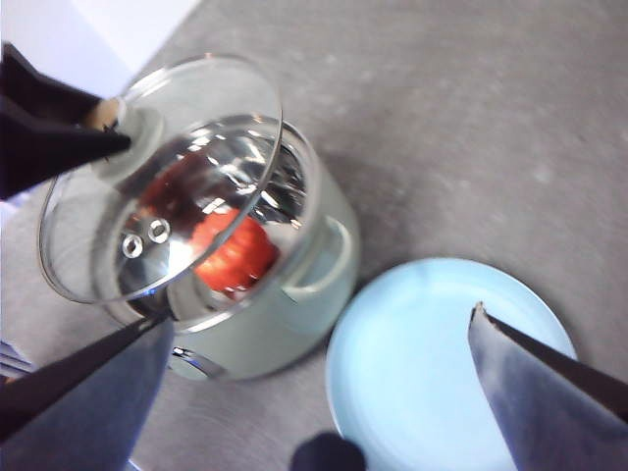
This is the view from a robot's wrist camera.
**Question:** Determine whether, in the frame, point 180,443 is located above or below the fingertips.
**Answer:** below

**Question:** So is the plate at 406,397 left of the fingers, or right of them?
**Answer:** right

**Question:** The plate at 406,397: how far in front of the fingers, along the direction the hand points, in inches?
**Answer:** 7.4 in

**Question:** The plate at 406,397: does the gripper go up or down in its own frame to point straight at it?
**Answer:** down

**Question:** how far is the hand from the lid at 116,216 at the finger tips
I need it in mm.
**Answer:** 367 mm

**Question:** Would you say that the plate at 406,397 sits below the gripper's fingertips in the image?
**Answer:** yes

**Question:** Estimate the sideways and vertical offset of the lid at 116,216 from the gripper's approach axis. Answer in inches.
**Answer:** left 7.9 in and down 2.7 in

